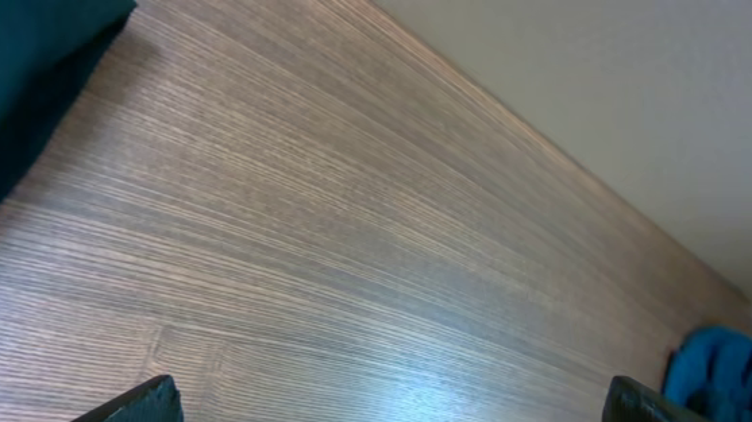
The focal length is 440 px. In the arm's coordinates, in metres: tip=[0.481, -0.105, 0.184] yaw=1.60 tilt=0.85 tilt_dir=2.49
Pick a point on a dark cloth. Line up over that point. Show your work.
Dark cloth: pixel (37, 41)
Spot straight below the gripper: (196, 345)
Error right in the picture ≈ -0.085 m
Error up in the picture ≈ 0.129 m
Picture right, in the arm's axes = (cos(yaw), sin(yaw)) = (cos(1.60), sin(1.60)) = (-0.029, 1.000)
Picture up, in the arm's axes = (-sin(yaw), cos(yaw)) = (-1.000, -0.029)
Move = error right · picture right + error up · picture up = -0.085 · (-0.029, 1.000) + 0.129 · (-1.000, -0.029) = (-0.127, -0.089) m
New position = tip + move = (0.481, -0.105) + (-0.127, -0.089) = (0.354, -0.194) m
Distance to move = √((-0.127)² + (-0.089)²) = 0.155 m
Lined up before the move (within 0.02 m)? 0.155 ≥ 0.02, so no
